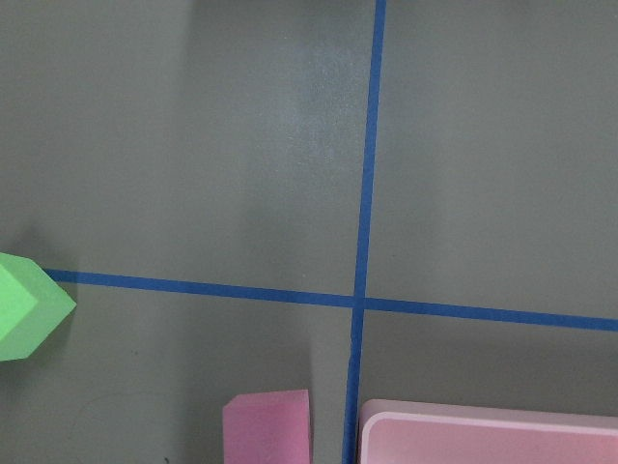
Estimate the camera's range to point (543, 97).
(A) 591 millimetres
(B) 420 millimetres
(B) 420 millimetres
Is point (584, 123) out past 500 millimetres from the camera?
(A) No
(B) Yes
(A) No
Given 250 millimetres, is point (26, 204) nearer the camera than that?
(A) No
(B) Yes
(A) No
Guess how far point (547, 258) is from the lens.
(A) 392 millimetres
(B) 218 millimetres
(C) 67 millimetres
(D) 121 millimetres
(A) 392 millimetres
What distance is there between point (26, 204) and point (582, 240)?
(A) 504 millimetres
(B) 242 millimetres
(A) 504 millimetres
For the log: distance between point (547, 258) and point (524, 140)?
(A) 64 millimetres
(B) 110 millimetres
(B) 110 millimetres
distance camera point (524, 140)
(A) 1277 millimetres
(B) 234 millimetres
(C) 726 millimetres
(D) 412 millimetres
(D) 412 millimetres
depth of point (582, 240)
(A) 759 millimetres
(B) 205 millimetres
(C) 394 millimetres
(C) 394 millimetres
